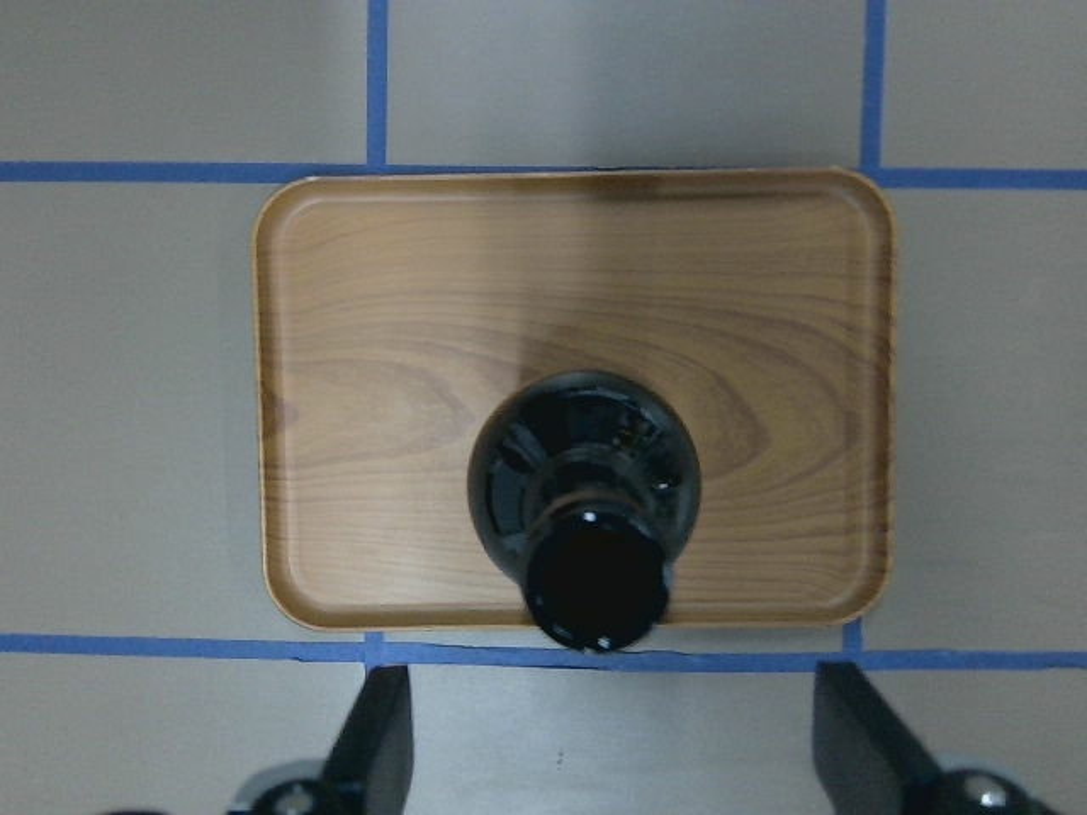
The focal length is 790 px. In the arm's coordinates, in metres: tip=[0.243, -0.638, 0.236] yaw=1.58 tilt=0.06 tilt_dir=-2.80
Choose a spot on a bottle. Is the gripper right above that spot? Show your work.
Bottle: at (605, 547)
Where the gripper would land: (604, 662)
Error right in the picture ~ 0.000 m
Error up in the picture ~ 0.026 m
Picture right, in the arm's axes = (cos(yaw), sin(yaw)) = (cos(1.58), sin(1.58)) = (-0.009, 1.000)
Picture up, in the arm's axes = (-sin(yaw), cos(yaw)) = (-1.000, -0.009)
Move = error right * picture right + error up * picture up = 0.000 * (-0.009, 1.000) + 0.026 * (-1.000, -0.009) = (-0.026, 0.000) m
New position = tip + move = (0.243, -0.638) + (-0.026, 0.000) = (0.217, -0.638) m
Distance to move = sqrt((-0.026)**2 + 0.000**2) = 0.026 m
Lined up (within 0.02 m)? 0.026 >= 0.02, so no
